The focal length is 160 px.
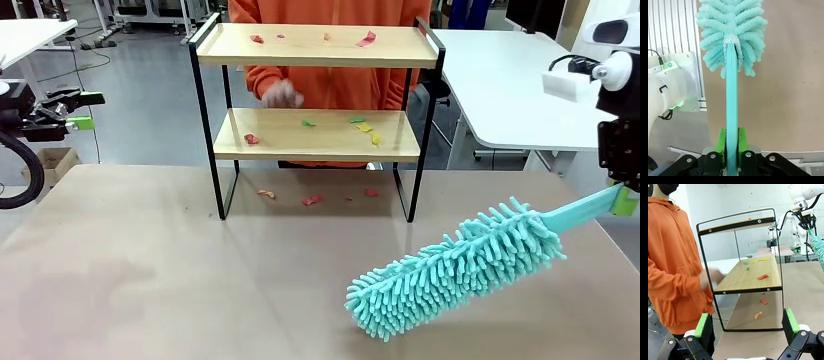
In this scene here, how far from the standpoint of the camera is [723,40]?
0.434 ft

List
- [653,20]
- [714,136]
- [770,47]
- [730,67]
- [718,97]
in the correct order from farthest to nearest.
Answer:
[653,20] > [714,136] > [718,97] > [770,47] > [730,67]

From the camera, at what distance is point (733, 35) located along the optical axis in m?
0.127

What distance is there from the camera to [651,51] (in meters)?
0.569

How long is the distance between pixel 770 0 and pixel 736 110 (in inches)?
12.24

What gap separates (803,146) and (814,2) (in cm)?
40.1

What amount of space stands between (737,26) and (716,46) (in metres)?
0.026

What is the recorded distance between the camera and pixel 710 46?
13.6 cm

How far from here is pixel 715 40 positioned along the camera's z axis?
132mm

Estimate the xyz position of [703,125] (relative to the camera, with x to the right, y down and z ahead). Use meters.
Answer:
(-0.334, 0.393, 1.589)

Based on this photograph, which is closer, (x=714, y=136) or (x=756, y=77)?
(x=756, y=77)

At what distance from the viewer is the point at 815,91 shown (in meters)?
0.373

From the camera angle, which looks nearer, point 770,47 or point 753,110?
point 770,47

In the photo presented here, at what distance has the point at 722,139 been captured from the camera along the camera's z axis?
0.123 metres

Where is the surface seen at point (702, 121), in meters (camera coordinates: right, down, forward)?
(-0.349, 0.343, 1.576)

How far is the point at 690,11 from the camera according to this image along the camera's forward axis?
1.630 feet

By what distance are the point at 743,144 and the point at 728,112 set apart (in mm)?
28

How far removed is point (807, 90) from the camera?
1.234 ft

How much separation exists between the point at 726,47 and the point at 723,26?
0.72 inches

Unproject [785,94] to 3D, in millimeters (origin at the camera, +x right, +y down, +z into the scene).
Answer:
(127, 16, 391)

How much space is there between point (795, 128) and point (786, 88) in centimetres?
12.3

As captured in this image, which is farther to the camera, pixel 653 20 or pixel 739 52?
pixel 653 20

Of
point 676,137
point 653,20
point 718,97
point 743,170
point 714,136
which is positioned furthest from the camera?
point 676,137
